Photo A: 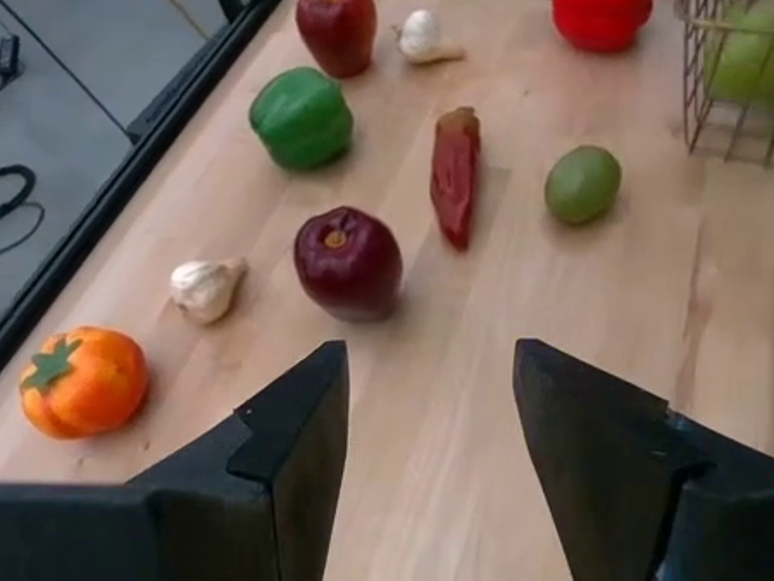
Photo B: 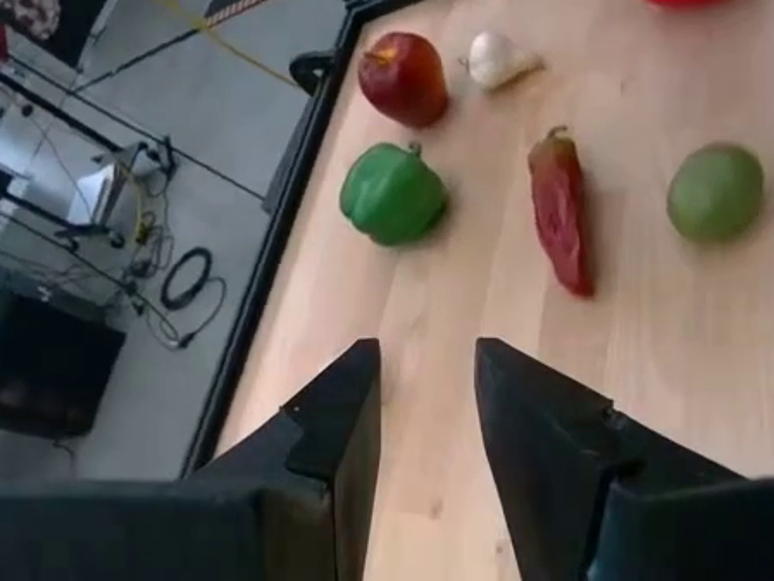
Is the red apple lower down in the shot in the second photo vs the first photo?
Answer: no
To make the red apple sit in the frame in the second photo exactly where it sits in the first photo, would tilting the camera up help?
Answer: yes
